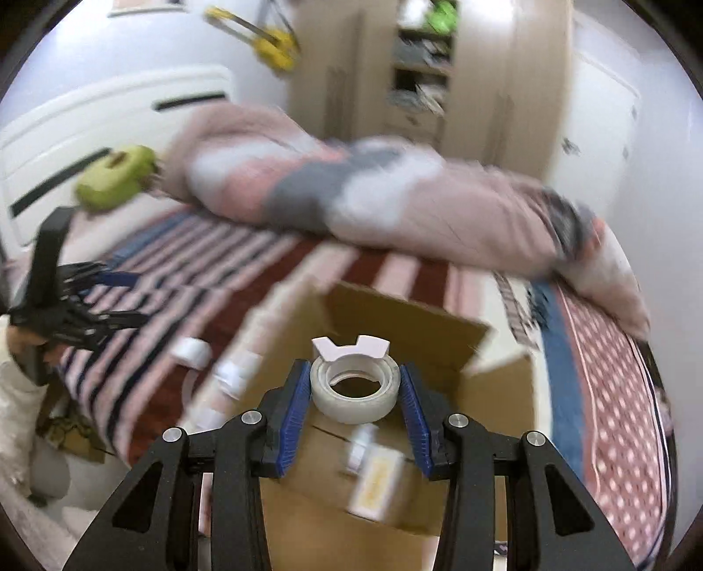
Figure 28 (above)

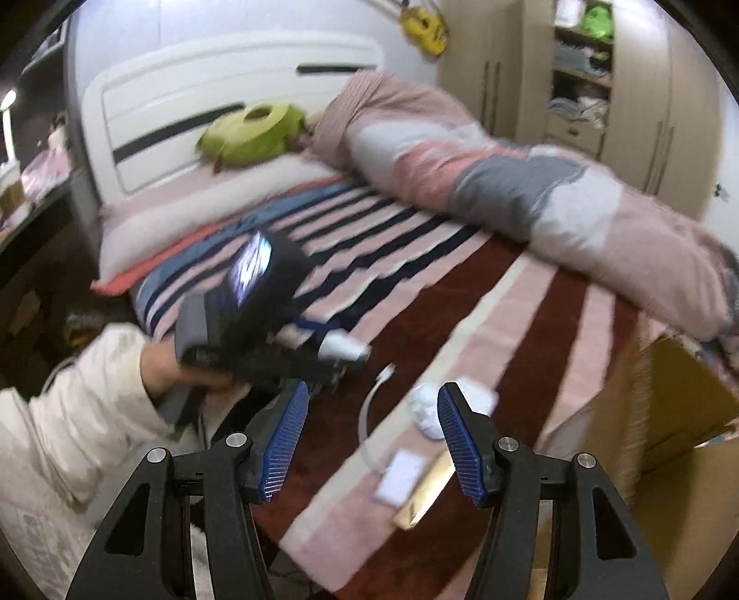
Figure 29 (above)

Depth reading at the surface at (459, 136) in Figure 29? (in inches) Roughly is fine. The surface at (459, 136) in Figure 29 sits about 30 inches away.
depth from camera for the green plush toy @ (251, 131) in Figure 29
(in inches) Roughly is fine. Maybe 24 inches.
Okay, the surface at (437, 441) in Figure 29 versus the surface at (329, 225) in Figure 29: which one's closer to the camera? It looks like the surface at (437, 441) in Figure 29 is nearer.
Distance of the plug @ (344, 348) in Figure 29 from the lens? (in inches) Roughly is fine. That's 11 inches.
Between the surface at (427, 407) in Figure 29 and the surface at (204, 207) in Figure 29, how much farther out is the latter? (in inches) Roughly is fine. Roughly 11 inches farther from the camera.
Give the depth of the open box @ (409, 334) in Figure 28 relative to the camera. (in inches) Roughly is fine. It's about 9 inches away.
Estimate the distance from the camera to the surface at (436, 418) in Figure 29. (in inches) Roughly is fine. It's about 10 inches away.
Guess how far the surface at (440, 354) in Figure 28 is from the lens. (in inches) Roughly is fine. Its depth is about 9 inches.
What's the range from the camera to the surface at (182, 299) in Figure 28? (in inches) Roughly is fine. The camera is 17 inches from the surface at (182, 299) in Figure 28.
